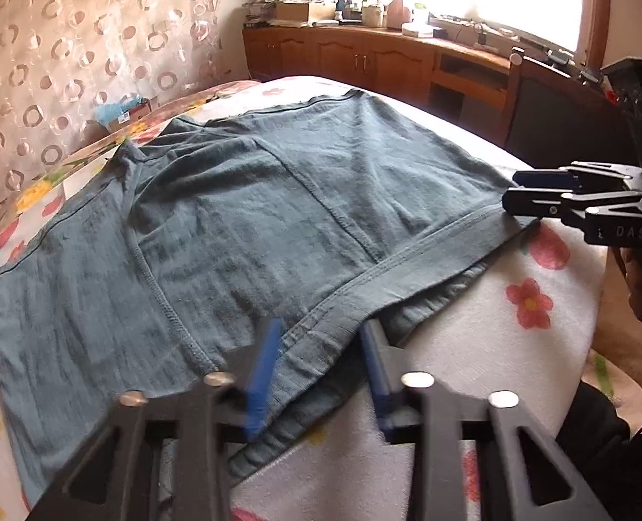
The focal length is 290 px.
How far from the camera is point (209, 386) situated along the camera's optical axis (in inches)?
2.78

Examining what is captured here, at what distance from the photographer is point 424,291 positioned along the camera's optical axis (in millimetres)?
134

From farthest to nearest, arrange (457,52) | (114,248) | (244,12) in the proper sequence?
1. (244,12)
2. (457,52)
3. (114,248)

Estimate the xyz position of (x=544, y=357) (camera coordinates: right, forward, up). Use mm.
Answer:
(119, 115, -52)

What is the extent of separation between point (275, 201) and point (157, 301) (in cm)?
9.7

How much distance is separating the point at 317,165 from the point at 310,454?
0.18m

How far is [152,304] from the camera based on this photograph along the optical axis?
13.7 centimetres

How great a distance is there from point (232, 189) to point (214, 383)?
15.4cm

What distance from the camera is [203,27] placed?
1.37 metres

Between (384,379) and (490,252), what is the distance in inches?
4.67

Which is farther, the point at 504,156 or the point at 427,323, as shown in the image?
the point at 504,156

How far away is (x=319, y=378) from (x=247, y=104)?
0.33 m

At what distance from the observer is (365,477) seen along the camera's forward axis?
9.0cm

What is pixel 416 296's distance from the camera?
0.431 feet

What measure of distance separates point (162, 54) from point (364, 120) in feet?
6.38

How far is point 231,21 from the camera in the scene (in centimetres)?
148.9

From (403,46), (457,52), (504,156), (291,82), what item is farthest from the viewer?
(403,46)

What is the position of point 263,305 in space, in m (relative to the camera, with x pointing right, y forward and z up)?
(-0.027, 0.136, -0.022)

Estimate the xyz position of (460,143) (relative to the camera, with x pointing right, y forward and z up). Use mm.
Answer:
(137, 245, 114)

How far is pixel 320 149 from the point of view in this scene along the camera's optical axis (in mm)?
223

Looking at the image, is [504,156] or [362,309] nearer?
[362,309]

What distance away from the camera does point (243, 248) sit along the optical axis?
159 millimetres

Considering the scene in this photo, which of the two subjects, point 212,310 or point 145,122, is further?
point 145,122
